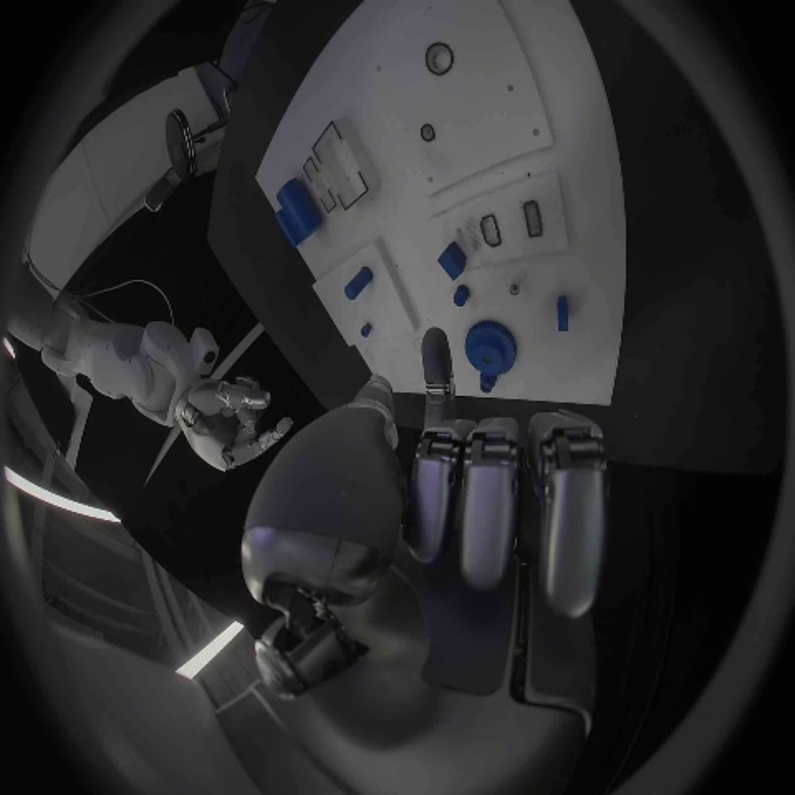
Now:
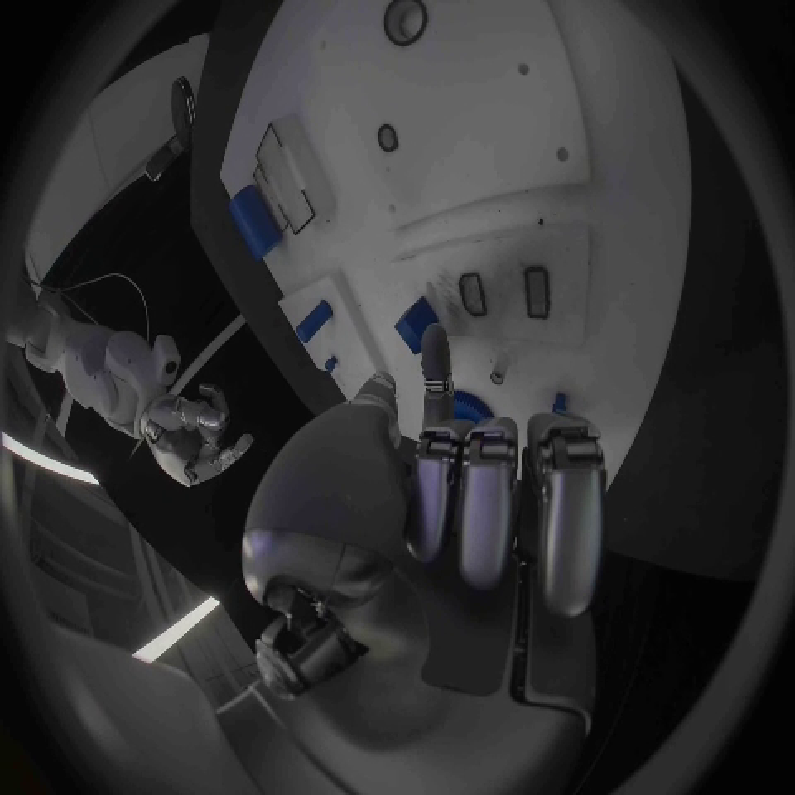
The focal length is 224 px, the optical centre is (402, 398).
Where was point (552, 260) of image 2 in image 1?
[539, 197]
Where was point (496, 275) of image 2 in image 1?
[505, 213]
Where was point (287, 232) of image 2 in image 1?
[331, 214]
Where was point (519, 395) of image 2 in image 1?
[531, 303]
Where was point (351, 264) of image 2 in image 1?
[391, 230]
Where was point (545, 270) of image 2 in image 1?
[536, 202]
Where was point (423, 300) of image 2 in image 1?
[453, 244]
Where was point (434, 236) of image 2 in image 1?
[460, 196]
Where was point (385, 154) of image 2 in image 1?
[425, 143]
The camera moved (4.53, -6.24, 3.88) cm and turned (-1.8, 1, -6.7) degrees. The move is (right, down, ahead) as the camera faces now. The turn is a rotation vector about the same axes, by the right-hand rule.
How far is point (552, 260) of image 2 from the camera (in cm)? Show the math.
Same point in image 1: (539, 197)
Lens distortion: too large to triangulate
Depth by eye ≈ 8.3 cm
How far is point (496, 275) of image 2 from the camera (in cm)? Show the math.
Same point in image 1: (505, 213)
Lens distortion: too large to triangulate
Depth by eye ≈ 10.6 cm
